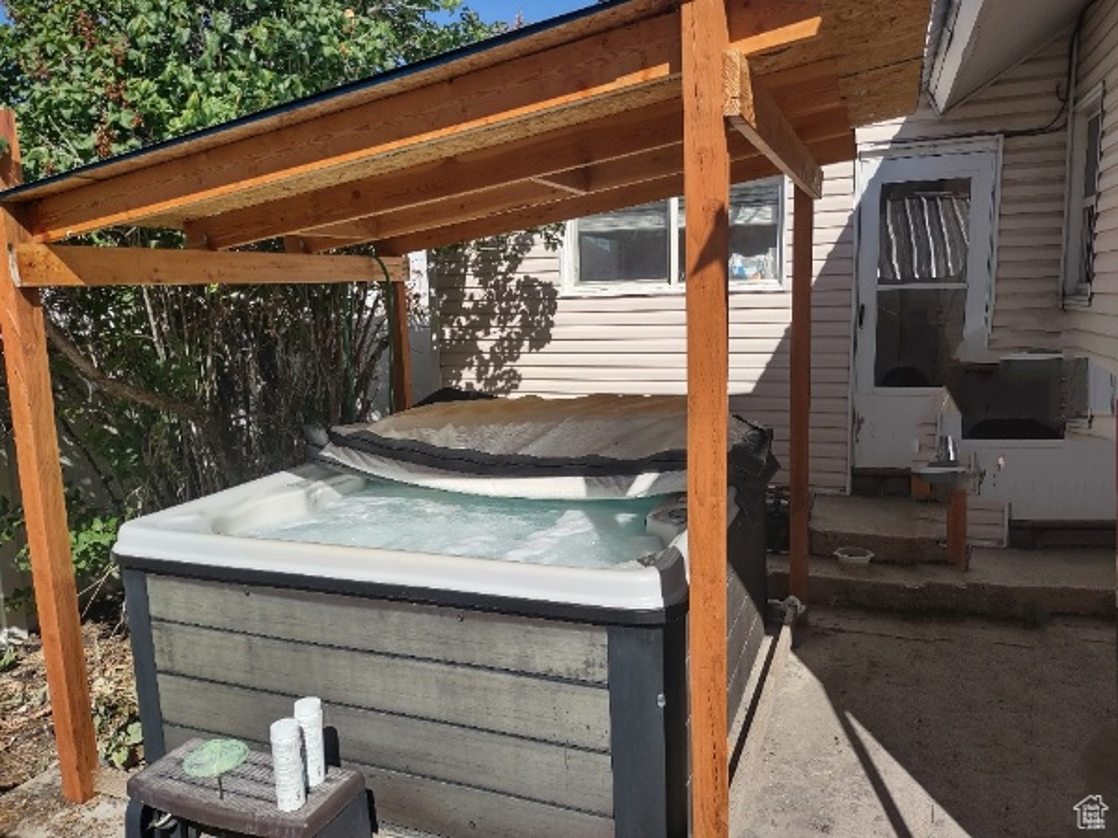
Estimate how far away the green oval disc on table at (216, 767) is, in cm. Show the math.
Endpoints: (248, 747), (218, 796)
True size ≈ 17.2 cm
Size in the image = √((248 - 218)² + (796 - 747)²) = 57 px
Focal length ≈ 830 px
Depth = focal length · true size / size in the image = 830 · 17.2 / 57 = 250.5 cm
